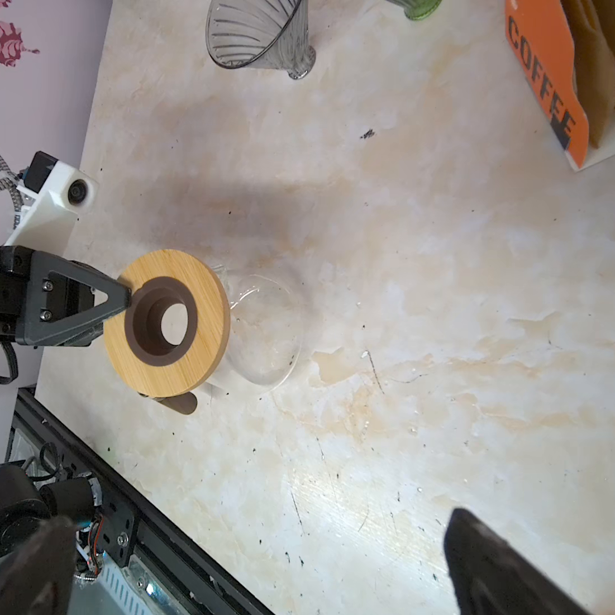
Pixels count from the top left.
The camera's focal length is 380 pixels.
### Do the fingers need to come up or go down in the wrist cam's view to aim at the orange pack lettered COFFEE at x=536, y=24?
Shift up, then it points at the orange pack lettered COFFEE at x=536, y=24.

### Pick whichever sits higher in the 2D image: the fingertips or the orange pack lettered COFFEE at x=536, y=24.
The orange pack lettered COFFEE at x=536, y=24 is higher in the 2D image.

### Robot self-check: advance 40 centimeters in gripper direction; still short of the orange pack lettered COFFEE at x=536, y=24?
No.

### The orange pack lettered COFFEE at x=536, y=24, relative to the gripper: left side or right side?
Right, as far as I can tell.

